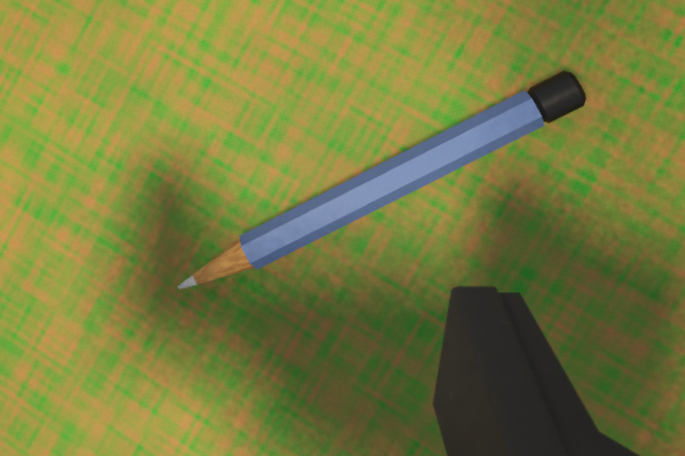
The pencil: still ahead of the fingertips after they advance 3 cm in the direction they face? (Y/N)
Y
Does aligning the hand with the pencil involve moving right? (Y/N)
Y
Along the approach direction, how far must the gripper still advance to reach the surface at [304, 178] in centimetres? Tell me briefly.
Around 7.2 cm to go.
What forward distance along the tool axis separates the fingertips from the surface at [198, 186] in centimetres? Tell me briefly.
Approximately 7.6 cm.
